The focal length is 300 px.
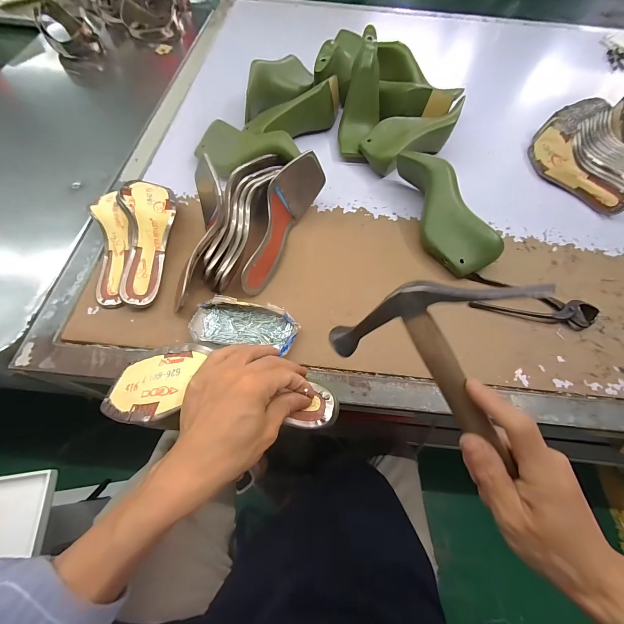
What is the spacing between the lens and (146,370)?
295 mm

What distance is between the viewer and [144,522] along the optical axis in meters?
0.197

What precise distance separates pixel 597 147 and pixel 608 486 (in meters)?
1.052

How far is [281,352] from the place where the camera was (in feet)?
1.243

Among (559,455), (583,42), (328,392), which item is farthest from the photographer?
(583,42)

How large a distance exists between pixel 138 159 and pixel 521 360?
717 millimetres

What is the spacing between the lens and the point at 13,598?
0.550 ft

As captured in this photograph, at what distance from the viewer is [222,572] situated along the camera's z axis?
307 millimetres

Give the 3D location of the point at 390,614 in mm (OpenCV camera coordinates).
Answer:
(102, 393, 387)

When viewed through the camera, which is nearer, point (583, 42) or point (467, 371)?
point (467, 371)

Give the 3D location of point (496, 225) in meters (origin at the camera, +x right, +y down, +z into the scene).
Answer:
(0.323, -0.151, 0.520)

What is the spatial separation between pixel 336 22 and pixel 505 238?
0.866 metres

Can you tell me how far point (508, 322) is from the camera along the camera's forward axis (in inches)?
16.46

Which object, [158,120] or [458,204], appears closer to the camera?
[458,204]

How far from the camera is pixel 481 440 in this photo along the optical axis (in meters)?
0.222

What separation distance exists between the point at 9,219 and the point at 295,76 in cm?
61.0

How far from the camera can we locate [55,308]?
0.413 m

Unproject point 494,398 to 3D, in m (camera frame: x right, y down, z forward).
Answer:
(0.127, 0.060, 0.208)

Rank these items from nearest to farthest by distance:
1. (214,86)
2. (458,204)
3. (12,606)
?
1. (12,606)
2. (458,204)
3. (214,86)

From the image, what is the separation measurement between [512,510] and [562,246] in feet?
1.579

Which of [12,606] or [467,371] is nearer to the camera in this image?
[12,606]

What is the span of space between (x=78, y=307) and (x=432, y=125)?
638 millimetres

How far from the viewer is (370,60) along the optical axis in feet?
1.732
